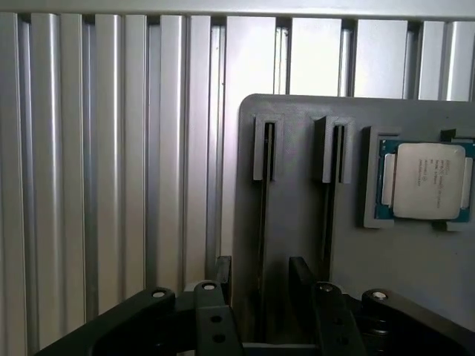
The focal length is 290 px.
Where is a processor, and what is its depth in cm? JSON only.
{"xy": [423, 181], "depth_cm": 16.0}
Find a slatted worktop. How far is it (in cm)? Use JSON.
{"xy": [112, 185], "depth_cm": 18.6}
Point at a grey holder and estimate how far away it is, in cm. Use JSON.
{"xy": [293, 215], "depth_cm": 17.6}
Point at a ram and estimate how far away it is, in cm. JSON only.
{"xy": [262, 222], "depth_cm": 17.5}
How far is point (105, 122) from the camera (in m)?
0.18
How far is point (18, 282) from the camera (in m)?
0.19
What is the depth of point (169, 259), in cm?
18.8
